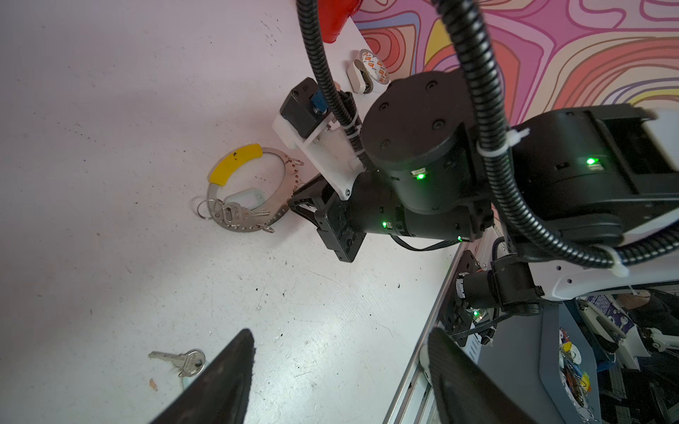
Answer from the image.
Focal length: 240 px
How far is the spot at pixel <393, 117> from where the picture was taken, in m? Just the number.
0.132
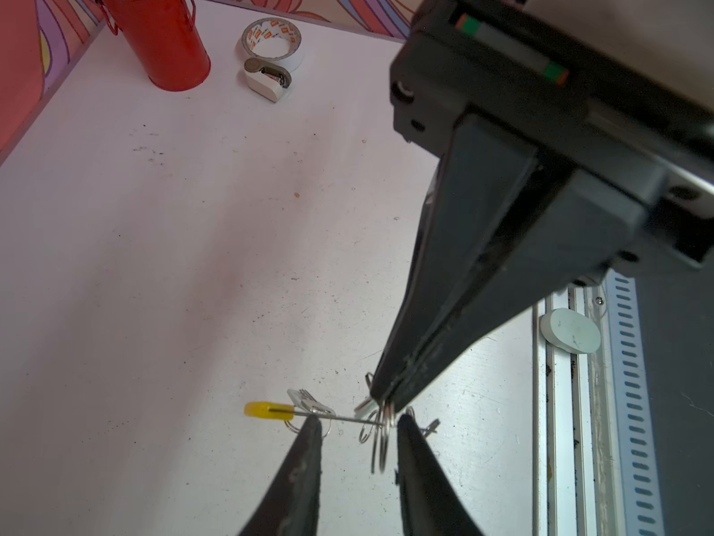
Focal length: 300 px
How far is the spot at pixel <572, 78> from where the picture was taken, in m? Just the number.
0.068
